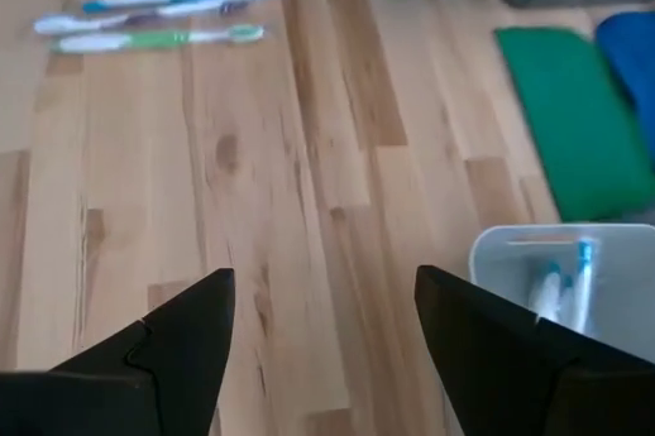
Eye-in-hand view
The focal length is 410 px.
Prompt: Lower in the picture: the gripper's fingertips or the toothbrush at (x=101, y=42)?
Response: The gripper's fingertips are lower in the picture.

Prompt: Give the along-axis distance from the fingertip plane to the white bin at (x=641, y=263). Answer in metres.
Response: To be level with the white bin at (x=641, y=263), the gripper must still advance 0.140 m.

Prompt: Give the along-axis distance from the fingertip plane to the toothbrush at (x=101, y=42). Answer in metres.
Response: To be level with the toothbrush at (x=101, y=42), the gripper must still advance 0.292 m.

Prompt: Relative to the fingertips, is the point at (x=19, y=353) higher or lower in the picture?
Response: In the picture, the point at (x=19, y=353) appears lower than the fingertips.

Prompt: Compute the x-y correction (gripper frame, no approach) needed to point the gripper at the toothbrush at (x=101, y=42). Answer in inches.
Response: Aligning the claw with the toothbrush at (x=101, y=42) in the gripper's own frame takes 7.1 in left and 2.7 in up.

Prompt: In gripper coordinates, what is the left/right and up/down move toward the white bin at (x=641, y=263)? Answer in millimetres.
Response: To line the gripper up with the white bin at (x=641, y=263) in its own frame, it should move 217 mm right and 70 mm down.

